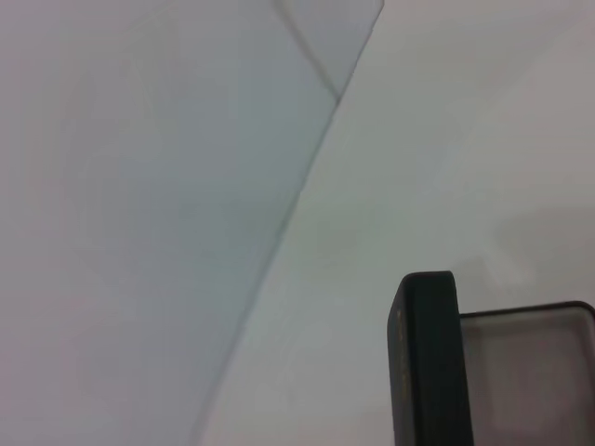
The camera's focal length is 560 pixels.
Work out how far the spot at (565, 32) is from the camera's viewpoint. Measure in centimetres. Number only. 43.7
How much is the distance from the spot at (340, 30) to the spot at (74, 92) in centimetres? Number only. 25.9
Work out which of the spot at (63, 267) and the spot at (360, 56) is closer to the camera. spot at (63, 267)
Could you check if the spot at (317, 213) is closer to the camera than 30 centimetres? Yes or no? no
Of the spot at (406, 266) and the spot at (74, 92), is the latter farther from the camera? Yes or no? no
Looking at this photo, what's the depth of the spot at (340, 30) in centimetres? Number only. 51.3
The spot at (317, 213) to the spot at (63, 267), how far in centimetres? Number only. 20.8
